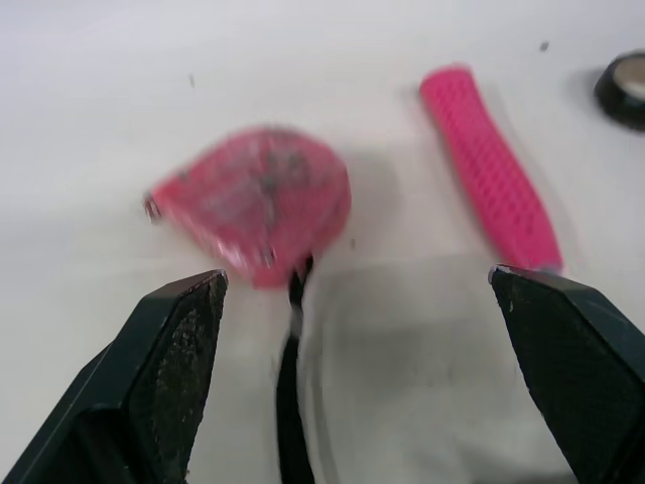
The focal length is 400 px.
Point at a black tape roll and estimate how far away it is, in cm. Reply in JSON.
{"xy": [619, 91], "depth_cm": 16.1}
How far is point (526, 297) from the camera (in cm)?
8.7
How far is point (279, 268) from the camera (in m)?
0.114
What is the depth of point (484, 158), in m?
0.145
